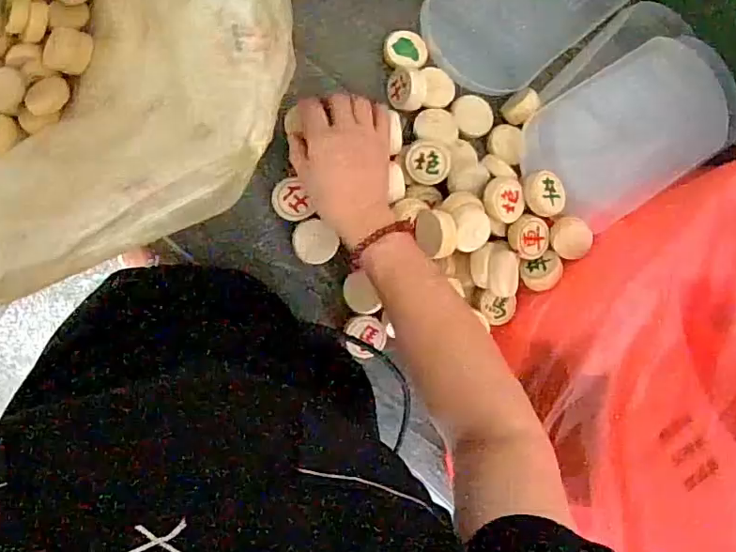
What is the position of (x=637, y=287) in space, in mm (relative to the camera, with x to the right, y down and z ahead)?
(238, -2, 473)

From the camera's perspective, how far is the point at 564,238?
1.752ft

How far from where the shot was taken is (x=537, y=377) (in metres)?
0.499

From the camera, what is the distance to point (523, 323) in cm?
53.9

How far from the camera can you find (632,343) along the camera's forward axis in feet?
1.508

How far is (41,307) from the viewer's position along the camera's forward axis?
120.6cm

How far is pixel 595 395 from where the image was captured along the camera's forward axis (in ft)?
1.521

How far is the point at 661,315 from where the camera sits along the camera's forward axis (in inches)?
17.48

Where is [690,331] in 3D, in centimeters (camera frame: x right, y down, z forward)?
(26.4, 2.8, 41.7)

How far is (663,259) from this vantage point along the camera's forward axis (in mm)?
463

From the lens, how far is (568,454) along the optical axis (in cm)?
45.6
